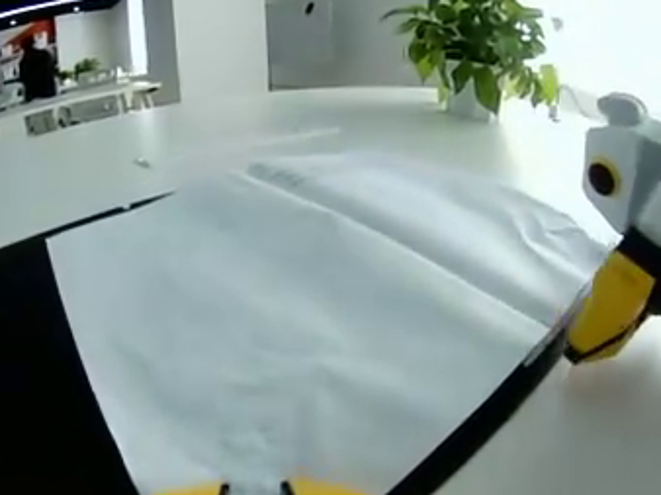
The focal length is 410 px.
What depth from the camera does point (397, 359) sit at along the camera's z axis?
166 millimetres

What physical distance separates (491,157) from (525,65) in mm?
442

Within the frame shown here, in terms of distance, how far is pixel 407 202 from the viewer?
313mm

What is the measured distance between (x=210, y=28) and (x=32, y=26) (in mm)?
4436

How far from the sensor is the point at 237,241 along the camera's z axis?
0.843ft

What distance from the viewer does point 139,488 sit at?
0.348 feet

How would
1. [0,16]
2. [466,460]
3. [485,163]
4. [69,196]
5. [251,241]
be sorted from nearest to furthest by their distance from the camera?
[466,460] < [251,241] < [69,196] < [485,163] < [0,16]

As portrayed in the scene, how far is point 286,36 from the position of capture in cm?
334.0

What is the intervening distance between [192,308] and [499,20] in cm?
86.3

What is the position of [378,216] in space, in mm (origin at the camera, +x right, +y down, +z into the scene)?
(34, -22, 286)

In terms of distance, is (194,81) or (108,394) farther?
(194,81)

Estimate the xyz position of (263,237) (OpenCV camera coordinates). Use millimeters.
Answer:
(-43, -6, 261)

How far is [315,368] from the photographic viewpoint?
161mm

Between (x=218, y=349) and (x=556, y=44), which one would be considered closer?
(x=218, y=349)

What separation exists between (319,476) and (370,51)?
3.19 m

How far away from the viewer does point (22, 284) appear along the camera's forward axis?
21.1 centimetres

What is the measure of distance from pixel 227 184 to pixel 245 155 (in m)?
0.14

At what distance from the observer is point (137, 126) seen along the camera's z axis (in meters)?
0.72

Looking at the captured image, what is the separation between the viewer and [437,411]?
0.14m

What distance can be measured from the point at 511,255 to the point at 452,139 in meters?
0.42

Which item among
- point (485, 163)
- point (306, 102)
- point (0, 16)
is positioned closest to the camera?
point (485, 163)

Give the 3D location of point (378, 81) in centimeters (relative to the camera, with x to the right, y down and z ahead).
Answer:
(39.7, -125.2, 293.5)

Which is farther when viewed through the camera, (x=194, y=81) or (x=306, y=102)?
(x=194, y=81)
